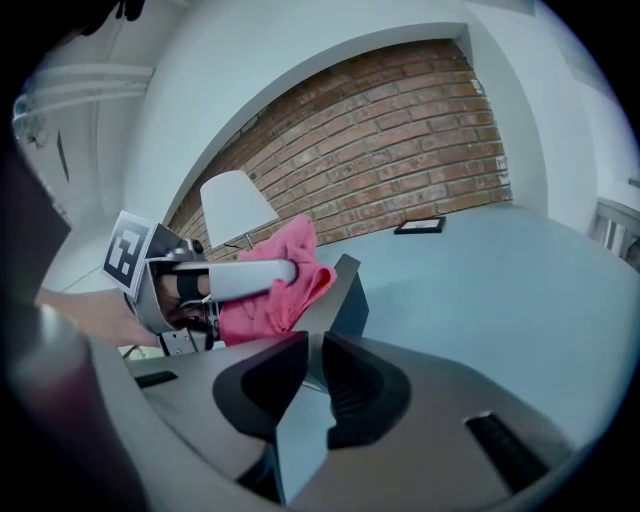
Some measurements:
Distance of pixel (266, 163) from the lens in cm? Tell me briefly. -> The distance from the camera to pixel (266, 163) is 59.6 cm.
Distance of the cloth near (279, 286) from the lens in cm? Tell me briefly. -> The distance from the camera to the cloth near (279, 286) is 12.6 cm.
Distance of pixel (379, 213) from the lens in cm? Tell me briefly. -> The distance from the camera to pixel (379, 213) is 53.9 cm.
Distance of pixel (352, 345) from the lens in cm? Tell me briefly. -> The distance from the camera to pixel (352, 345) is 8.2 cm.
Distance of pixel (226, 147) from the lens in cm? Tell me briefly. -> The distance from the camera to pixel (226, 147) is 61.2 cm.
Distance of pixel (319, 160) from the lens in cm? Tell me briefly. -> The distance from the camera to pixel (319, 160) is 52.7 cm.
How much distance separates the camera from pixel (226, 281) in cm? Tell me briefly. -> Pixel (226, 281) appears at a camera distance of 10.5 cm.
